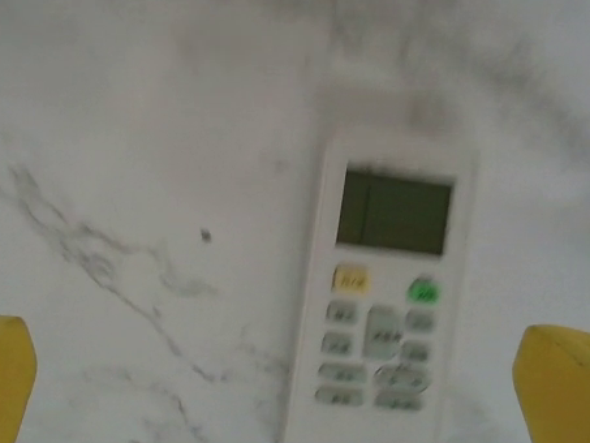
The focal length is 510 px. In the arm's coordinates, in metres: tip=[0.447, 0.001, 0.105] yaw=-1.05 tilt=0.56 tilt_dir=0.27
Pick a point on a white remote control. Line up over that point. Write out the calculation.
White remote control: pixel (395, 188)
Spot straight below the gripper: (238, 278)
Gap right in the image ≈ 0.051 m
Gap up in the image ≈ 0.033 m
Image right, in the arm's axes = (cos(yaw), sin(yaw)) = (cos(-1.05), sin(-1.05)) = (0.498, -0.867)
Image up, in the arm's axes = (-sin(yaw), cos(yaw)) = (0.867, 0.498)
Move = gap right · image right + gap up · image up = 0.051 · (0.498, -0.867) + 0.033 · (0.867, 0.498) = (0.054, -0.028) m
New position = tip + move = (0.447, 0.001) + (0.054, -0.028) = (0.501, -0.027) m
Length of the move = √(0.054² + (-0.028)²) = 0.061 m
Lined up before moving (within 0.02 m)? 0.061 ≥ 0.02, so no
